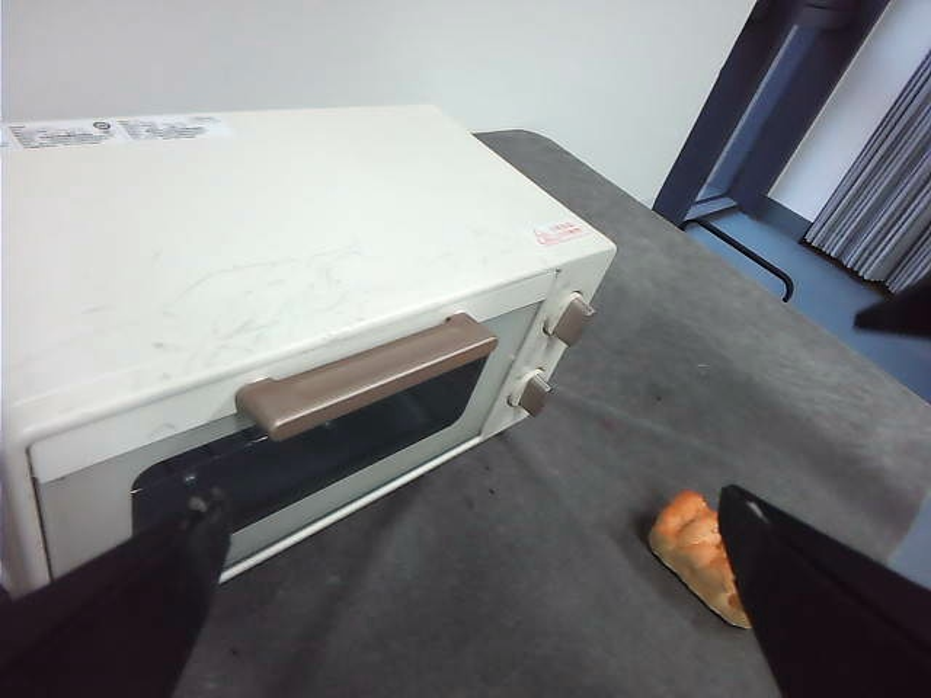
range the bread seen at (701, 553) to the handle seen at (367, 375) - 32 cm
